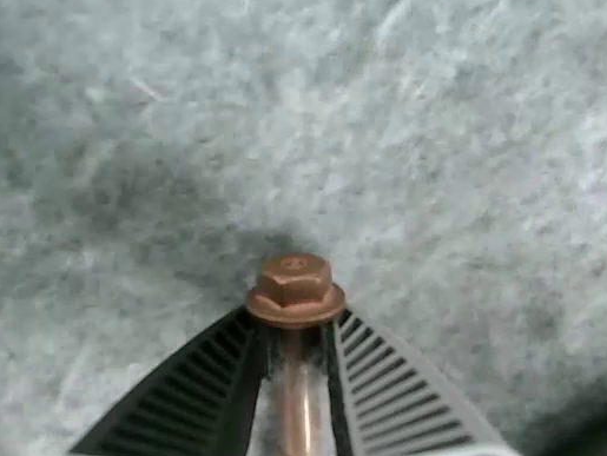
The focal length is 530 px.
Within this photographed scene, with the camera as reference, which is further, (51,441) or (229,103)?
(51,441)

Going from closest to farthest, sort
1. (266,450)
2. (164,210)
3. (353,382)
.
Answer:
(353,382)
(164,210)
(266,450)

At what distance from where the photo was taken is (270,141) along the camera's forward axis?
109mm

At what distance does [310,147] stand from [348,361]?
0.043 metres

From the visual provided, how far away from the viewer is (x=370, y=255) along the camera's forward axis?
116mm

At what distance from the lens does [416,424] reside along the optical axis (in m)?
0.085

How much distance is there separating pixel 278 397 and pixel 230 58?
7.3 centimetres

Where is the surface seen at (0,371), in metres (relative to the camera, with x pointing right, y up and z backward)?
(-0.074, -0.035, -0.129)

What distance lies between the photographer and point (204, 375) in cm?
10.1

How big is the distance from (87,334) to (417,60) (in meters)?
0.095

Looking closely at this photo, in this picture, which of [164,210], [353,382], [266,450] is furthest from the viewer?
[266,450]

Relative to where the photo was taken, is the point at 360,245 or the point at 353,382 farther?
the point at 360,245

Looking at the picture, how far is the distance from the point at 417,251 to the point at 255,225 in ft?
0.118

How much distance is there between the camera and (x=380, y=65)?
0.103 m

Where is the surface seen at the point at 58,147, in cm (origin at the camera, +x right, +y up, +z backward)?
(-5.1, 1.7, -11.1)

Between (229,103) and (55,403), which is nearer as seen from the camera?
(229,103)

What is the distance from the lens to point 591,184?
0.110 metres

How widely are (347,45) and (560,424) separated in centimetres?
10.2

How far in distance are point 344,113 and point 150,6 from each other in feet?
0.138

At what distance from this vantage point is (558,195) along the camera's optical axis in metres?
0.111

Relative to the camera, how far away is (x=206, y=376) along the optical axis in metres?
0.100

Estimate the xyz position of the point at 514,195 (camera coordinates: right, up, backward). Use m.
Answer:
(0.044, 0.007, -0.111)

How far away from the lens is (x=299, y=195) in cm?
11.2
